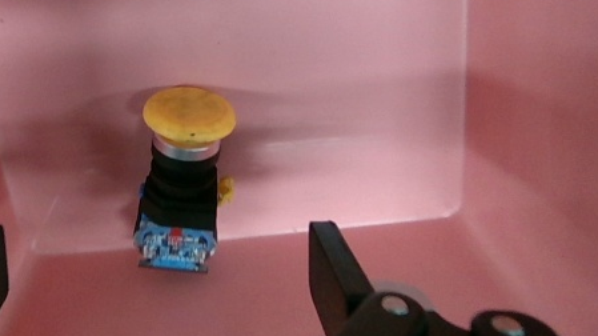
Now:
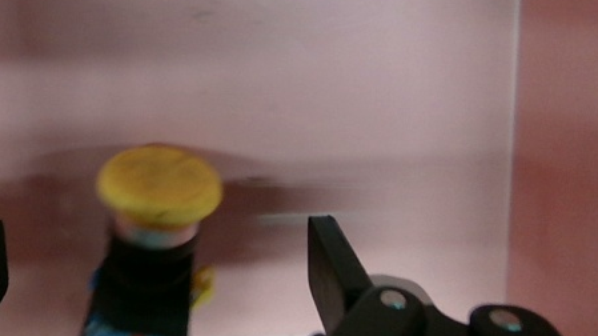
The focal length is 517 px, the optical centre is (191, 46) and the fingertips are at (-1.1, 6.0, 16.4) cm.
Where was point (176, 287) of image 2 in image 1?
[206, 191]
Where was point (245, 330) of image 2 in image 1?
[260, 225]
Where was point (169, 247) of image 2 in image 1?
[198, 160]
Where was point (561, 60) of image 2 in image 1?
out of view
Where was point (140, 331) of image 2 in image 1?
[178, 225]
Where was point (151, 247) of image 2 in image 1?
[185, 160]
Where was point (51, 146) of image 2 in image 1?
[101, 90]
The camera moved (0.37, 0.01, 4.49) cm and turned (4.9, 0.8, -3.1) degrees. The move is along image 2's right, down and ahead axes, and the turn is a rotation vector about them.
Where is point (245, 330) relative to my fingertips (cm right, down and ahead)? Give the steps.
Match in image 1: (260, 225)
Lens distortion: small
Corrected for the turn = (260, 225) rotated by (-4.9, -0.8, 3.1) degrees = (244, 279)
Parallax in y = 279 - 330 = -51 px
Pixels from centre = 279 - 46 = 233 px
Depth = (focal length * move down - pixels from centre * move ahead) / parallax = (517 * 0.01 - 233 * 4.49) / (-51) = (5.17 - 1046.17) / (-51) = -1041 / (-51) = 20.4 cm
Right of the camera = (x - centre x) * depth / focal length = (245 - 191) * 20.4 / 517 = 2.1 cm
Down from the camera = (y - centre y) * depth / focal length = (330 - 46) * 20.4 / 517 = 11.2 cm
Offset = (right, down, depth) - fingertips = (2.1, 11.2, 20.4) - (-1.1, 6.0, 16.4) = (3.2, 5.2, 4.0) cm
Between the fingers? no
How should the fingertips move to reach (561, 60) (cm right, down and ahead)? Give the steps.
Match in image 1: out of view, so can't triangulate
Estimated depth: about 15.1 cm
Right of the camera = (x - centre x) * depth / focal length = (561 - 191) * 15.1 / 517 = 10.8 cm
Down from the camera = (y - centre y) * depth / focal length = (60 - 46) * 15.1 / 517 = 0.4 cm
Offset = (right, down, depth) - fingertips = (10.8, 0.4, 15.1) - (-1.1, 6.0, 16.4) = (11.9, -5.6, -1.3) cm
Between the fingers? no
